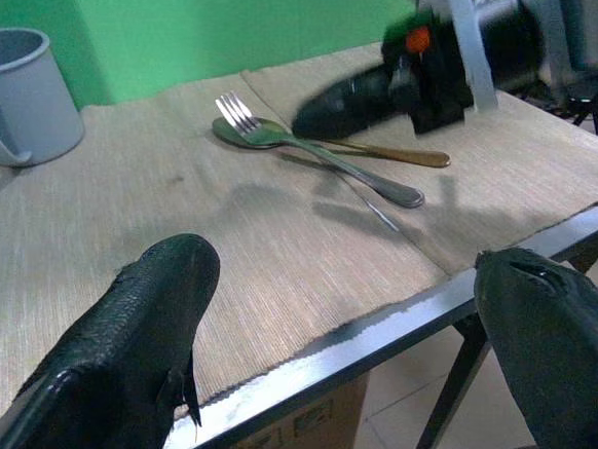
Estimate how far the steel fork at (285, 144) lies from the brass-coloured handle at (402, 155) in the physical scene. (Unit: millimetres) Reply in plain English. Approximately 95 millimeters.
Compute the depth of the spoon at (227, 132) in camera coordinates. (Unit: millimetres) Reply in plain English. I'd estimate 351 millimeters.
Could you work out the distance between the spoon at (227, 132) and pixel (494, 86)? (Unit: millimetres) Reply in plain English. ~217 millimeters
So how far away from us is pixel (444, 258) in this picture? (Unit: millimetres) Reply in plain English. The depth is 251 millimeters.
